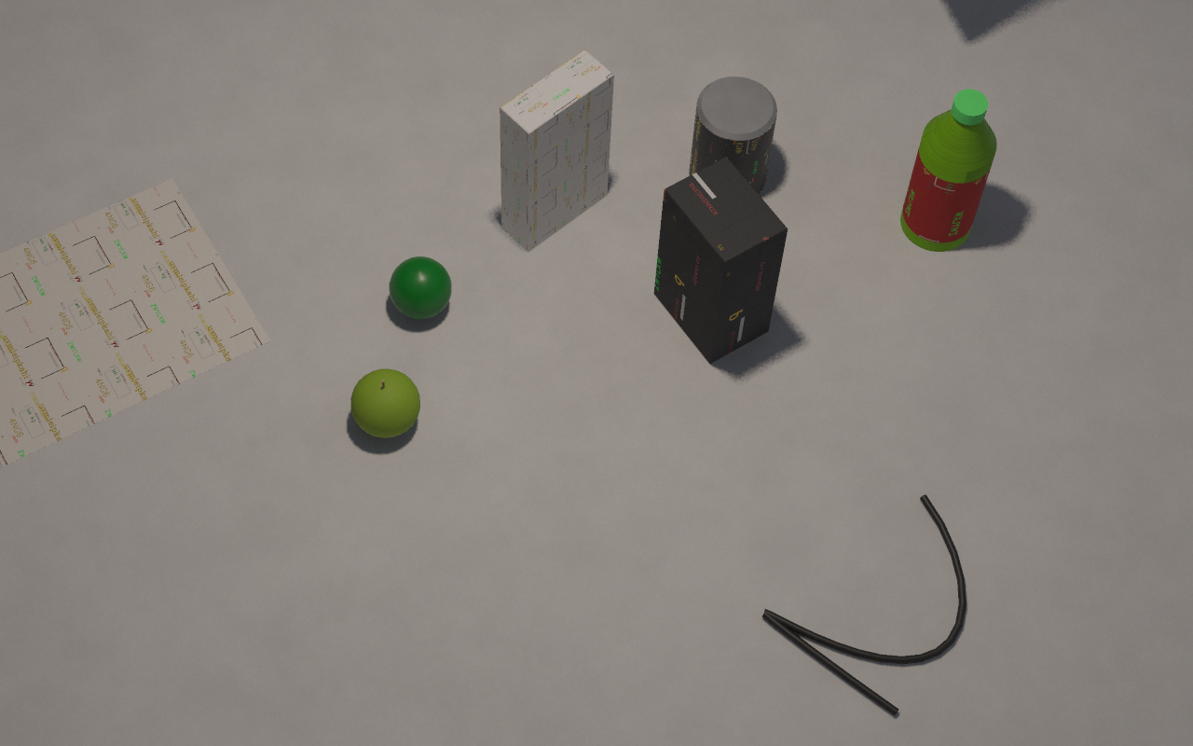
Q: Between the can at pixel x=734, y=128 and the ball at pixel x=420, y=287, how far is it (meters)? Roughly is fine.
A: Measured in 3D, the distance from the ball at pixel x=420, y=287 to the can at pixel x=734, y=128 is 0.3 m.
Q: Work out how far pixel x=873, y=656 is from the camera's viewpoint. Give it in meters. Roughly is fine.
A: The distance from the camera to pixel x=873, y=656 is 1.7 m.
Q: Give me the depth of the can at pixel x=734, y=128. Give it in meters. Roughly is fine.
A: Measured from the camera, the can at pixel x=734, y=128 is 1.9 m away.
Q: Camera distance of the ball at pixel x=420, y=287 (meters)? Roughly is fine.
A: From where the picture was taken, the ball at pixel x=420, y=287 is about 1.8 m away.
